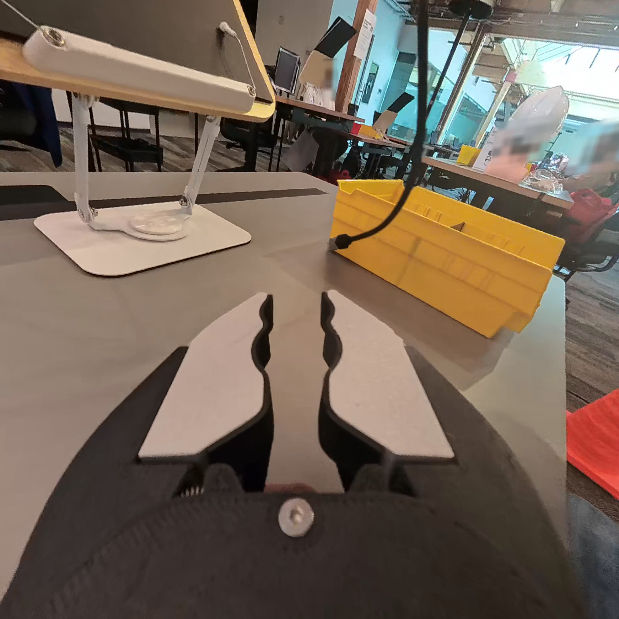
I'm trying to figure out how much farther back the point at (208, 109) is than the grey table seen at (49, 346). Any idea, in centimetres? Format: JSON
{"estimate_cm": 11.4}

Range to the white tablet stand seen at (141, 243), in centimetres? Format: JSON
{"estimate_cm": 34.3}

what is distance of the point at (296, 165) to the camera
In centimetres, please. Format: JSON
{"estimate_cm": 362.2}

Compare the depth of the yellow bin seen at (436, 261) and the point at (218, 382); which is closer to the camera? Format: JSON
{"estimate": "point at (218, 382)"}

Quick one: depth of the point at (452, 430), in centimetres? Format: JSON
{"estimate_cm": 6.8}

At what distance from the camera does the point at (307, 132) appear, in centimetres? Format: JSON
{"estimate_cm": 342.9}

